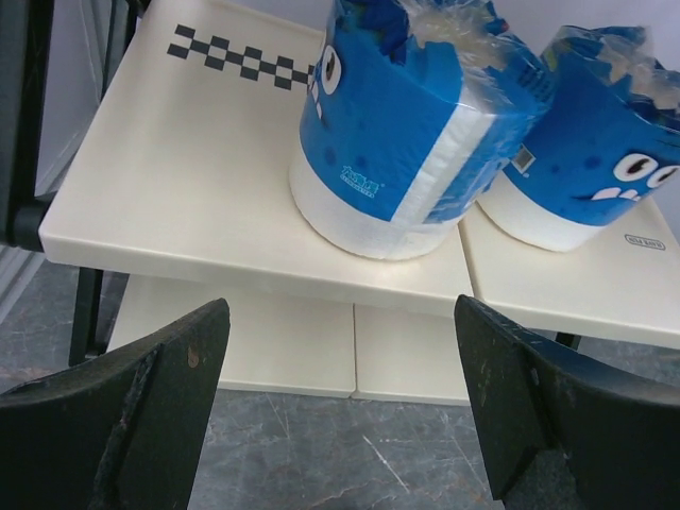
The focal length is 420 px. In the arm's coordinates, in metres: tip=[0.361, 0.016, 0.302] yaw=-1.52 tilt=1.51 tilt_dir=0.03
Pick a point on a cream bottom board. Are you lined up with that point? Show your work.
Cream bottom board: pixel (291, 344)
Going straight down, the gripper lands at: (242, 455)
Gap right in the picture ≈ 0.032 m
Gap up in the picture ≈ 0.099 m
Picture right, in the arm's axes = (cos(yaw), sin(yaw)) = (cos(-1.52), sin(-1.52)) = (0.051, -0.999)
Picture up, in the arm's axes = (-sin(yaw), cos(yaw)) = (0.999, 0.051)
Move = gap right * picture right + gap up * picture up = 0.032 * (0.051, -0.999) + 0.099 * (0.999, 0.051) = (0.101, -0.027) m
Goal = tip + move = (0.361, 0.016) + (0.101, -0.027) = (0.462, -0.011) m
Length of the move = sqrt(0.101^2 + (-0.027)^2) = 0.105 m
Lined up (within 0.02 m)? 0.105 >= 0.02, so no
